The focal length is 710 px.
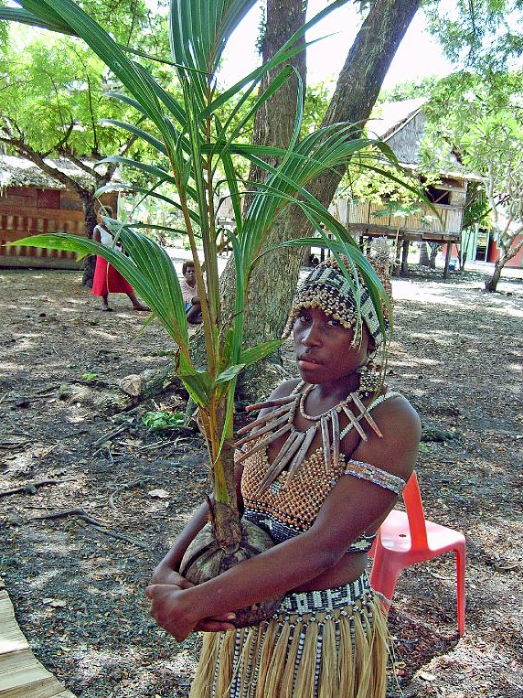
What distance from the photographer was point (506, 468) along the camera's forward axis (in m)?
5.42

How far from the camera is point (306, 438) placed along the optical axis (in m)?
1.72

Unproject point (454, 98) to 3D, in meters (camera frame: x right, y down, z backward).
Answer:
(3.10, -4.02, -11.34)

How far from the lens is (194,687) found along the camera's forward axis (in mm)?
1894

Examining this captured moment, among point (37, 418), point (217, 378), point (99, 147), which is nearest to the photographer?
point (217, 378)

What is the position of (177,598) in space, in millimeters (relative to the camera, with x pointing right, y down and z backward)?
(-180, 536, -1527)

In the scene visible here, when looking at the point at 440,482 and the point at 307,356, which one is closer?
the point at 307,356

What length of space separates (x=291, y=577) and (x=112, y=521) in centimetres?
289

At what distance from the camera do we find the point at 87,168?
39.5 ft

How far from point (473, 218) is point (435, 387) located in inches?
907

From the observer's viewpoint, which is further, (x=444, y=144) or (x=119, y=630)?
(x=444, y=144)

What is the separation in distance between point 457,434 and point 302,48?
5.36 meters

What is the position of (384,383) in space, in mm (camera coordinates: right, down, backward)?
(307, 87, -1770)

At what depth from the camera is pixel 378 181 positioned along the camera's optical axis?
47.9ft

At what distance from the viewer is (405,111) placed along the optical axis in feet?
90.3

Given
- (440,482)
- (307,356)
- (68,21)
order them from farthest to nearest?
1. (440,482)
2. (307,356)
3. (68,21)

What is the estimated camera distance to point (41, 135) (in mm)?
12902

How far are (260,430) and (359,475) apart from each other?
320 mm

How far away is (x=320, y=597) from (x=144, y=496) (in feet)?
9.95

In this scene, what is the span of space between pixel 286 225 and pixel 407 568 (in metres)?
2.55

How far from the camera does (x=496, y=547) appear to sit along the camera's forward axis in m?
4.09

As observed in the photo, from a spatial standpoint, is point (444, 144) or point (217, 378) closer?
point (217, 378)

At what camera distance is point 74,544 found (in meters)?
3.91
